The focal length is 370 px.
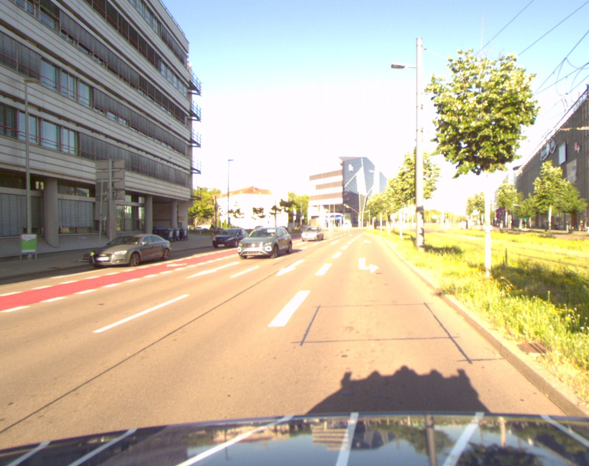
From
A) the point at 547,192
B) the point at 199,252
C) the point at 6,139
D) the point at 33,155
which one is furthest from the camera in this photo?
the point at 547,192

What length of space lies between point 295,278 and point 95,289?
5.88 m

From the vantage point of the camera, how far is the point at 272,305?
8105mm

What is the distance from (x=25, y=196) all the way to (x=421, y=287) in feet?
64.3

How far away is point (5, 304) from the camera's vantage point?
409 inches

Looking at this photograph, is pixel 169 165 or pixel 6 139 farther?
pixel 169 165

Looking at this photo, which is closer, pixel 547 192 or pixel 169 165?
pixel 547 192

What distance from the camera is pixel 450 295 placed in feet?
22.0

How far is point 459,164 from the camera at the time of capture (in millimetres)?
8098

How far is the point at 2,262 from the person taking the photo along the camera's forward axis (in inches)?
780

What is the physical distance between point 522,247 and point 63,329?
79.3ft

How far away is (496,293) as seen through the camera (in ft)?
23.2

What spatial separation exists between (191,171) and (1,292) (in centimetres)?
3673

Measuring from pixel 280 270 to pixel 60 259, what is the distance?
13.7 metres

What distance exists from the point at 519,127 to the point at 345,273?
7002 millimetres

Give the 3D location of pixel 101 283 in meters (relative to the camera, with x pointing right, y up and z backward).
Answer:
(-6.04, -1.64, -13.32)

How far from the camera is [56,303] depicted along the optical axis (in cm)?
1009

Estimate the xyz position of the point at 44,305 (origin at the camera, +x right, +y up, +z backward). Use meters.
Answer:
(-5.79, -1.71, -10.07)

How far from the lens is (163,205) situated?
153 ft

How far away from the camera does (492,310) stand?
5395mm

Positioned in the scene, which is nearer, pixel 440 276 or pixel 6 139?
pixel 440 276

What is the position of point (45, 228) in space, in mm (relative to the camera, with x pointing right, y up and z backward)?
(-13346, 272, -23178)

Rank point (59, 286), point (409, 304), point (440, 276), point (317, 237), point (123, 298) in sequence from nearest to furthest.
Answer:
point (409, 304), point (440, 276), point (123, 298), point (59, 286), point (317, 237)
